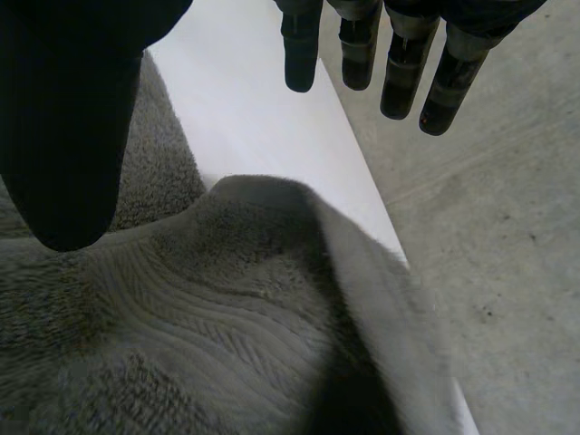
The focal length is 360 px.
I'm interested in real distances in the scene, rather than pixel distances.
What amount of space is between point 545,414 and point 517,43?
1.645ft

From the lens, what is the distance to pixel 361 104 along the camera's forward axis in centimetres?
65.4

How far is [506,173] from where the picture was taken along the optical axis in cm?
49.8

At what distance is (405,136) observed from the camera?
23.43 inches

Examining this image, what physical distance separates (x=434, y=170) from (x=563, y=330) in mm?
268

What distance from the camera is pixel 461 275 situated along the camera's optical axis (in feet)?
1.69

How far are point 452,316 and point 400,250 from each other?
12.0 cm

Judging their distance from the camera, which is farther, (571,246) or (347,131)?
(347,131)

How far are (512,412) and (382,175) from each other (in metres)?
0.38

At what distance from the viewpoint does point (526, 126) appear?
49.2 centimetres

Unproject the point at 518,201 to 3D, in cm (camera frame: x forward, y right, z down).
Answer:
(48.5, 31.7, -1.8)

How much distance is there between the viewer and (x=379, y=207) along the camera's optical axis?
58.1cm

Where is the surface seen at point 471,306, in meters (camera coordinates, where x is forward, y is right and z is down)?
(0.501, 0.261, 0.130)

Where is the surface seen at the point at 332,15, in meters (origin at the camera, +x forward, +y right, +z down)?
(0.724, 0.092, -0.405)

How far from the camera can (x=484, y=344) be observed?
1.592 ft

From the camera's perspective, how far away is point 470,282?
0.51m

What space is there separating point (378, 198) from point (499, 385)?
0.31m

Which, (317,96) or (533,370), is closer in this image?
(533,370)

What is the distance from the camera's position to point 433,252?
54.2 centimetres

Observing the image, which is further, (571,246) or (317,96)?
(317,96)
